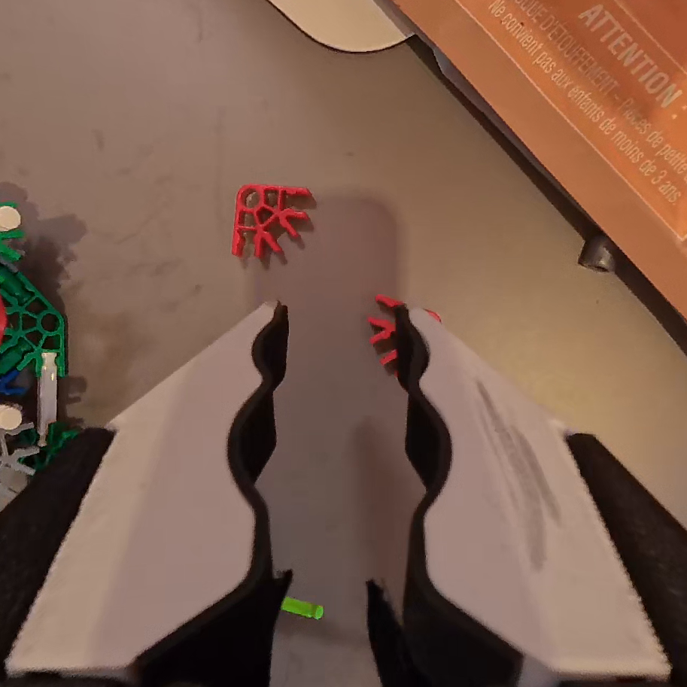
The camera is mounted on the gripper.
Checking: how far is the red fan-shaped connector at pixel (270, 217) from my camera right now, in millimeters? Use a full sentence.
The distance from the camera to the red fan-shaped connector at pixel (270, 217) comes out to 208 mm.

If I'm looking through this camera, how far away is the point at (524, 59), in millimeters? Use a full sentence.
From the viewpoint of this photo, the point at (524, 59) is 177 mm away.

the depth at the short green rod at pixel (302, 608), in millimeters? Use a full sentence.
Seen from the camera, the short green rod at pixel (302, 608) lies at a depth of 200 mm.

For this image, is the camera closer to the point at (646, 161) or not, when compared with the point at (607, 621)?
no

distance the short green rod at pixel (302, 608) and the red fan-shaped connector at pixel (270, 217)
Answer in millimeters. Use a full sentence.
The short green rod at pixel (302, 608) and the red fan-shaped connector at pixel (270, 217) sit about 133 mm from each other.

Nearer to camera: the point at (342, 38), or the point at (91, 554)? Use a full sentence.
When the point at (342, 38) and the point at (91, 554) are compared by distance to the camera, the closer is the point at (91, 554).

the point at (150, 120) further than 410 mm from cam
no

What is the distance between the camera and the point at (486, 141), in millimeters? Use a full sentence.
From where the picture was taken, the point at (486, 141) is about 198 mm away.

